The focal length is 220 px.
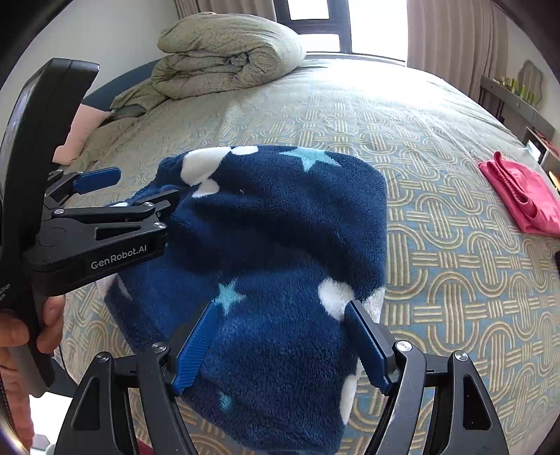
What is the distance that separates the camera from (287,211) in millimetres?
142

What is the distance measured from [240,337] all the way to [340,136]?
0.355 meters

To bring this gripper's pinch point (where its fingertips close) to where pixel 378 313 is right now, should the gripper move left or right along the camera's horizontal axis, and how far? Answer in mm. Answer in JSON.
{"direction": "right", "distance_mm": 59}

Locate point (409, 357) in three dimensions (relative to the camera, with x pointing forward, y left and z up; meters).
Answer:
(0.064, -0.049, -0.043)

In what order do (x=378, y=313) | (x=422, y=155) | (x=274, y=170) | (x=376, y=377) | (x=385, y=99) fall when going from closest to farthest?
(x=376, y=377) < (x=378, y=313) < (x=274, y=170) < (x=422, y=155) < (x=385, y=99)

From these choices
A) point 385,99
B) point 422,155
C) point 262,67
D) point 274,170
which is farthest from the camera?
point 262,67

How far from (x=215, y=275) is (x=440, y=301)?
196 mm

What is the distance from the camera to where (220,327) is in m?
0.104

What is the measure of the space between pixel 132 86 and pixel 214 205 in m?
1.414

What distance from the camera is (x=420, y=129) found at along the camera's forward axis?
33.0 centimetres

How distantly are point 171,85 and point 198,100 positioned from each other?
273 millimetres

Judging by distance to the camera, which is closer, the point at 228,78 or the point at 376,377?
the point at 376,377

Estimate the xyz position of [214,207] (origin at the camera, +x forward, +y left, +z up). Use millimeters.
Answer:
(158, 51, 27)

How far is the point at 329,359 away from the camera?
9.1 cm

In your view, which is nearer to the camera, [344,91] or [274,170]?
[274,170]

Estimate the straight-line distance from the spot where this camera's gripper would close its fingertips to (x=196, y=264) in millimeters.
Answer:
64

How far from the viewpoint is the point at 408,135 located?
321mm

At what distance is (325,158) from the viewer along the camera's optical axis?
17.3 cm

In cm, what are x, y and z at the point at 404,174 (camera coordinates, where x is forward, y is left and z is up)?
(26.0, -17.4, 9.7)

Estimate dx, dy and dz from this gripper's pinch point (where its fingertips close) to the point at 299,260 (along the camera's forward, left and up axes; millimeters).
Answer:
(1, -10, 26)

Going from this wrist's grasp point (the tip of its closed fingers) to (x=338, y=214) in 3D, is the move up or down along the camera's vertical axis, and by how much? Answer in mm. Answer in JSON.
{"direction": "up", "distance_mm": 56}

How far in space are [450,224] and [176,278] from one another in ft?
0.943

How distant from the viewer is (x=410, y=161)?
276mm

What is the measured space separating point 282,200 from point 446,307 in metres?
0.179

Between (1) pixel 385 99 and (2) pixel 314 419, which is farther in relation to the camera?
(1) pixel 385 99

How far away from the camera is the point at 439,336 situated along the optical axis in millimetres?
139

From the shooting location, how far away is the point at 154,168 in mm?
377
